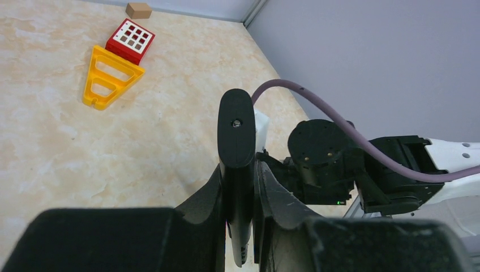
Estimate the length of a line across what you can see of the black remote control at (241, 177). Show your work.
Real size ≈ 1.2 cm
Edge pixels: (221, 177), (253, 177)
Size in the image = 253 - 221 = 32 px
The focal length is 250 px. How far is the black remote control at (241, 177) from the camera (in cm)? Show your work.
Distance = focal length × real size / size in the image = 250 × 1.2 / 32 = 9.4 cm
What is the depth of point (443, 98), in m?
0.624
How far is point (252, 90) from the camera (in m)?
0.701
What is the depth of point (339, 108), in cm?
80.0
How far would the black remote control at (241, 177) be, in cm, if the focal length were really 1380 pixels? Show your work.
Distance = focal length × real size / size in the image = 1380 × 1.2 / 32 = 51.8 cm
